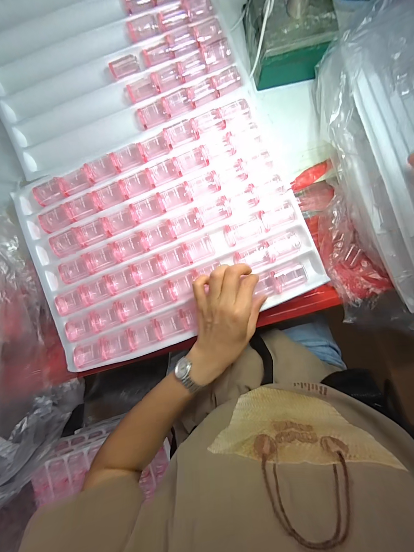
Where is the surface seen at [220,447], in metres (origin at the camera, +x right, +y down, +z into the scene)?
(0.014, 0.173, 0.227)

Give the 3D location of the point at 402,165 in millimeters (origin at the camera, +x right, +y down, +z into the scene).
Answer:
(270, -153, 311)

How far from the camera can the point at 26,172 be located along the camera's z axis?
14.63 inches

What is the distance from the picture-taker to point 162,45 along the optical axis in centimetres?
35.6

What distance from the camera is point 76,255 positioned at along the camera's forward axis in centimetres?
33.3

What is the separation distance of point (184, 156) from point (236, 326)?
25.1 cm

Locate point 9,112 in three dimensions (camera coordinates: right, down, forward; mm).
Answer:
(-322, -267, 367)

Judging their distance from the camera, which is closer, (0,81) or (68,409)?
(0,81)

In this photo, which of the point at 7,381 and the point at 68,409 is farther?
the point at 68,409

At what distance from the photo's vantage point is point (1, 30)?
37.2 cm

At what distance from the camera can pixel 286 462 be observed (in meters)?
0.20

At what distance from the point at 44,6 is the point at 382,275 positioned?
28.95 inches

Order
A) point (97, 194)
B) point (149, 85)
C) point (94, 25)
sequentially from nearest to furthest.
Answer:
point (97, 194) < point (149, 85) < point (94, 25)

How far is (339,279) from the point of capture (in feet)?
1.17

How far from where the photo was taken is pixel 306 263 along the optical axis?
1.087 feet

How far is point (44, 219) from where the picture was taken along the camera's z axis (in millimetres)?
337

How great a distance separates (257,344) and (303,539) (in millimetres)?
246

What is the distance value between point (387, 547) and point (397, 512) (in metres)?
0.03

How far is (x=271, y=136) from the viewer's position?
0.39 metres

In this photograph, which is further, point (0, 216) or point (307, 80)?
point (307, 80)

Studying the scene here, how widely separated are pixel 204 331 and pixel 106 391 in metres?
0.59

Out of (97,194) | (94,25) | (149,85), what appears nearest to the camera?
(97,194)

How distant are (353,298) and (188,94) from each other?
0.41m
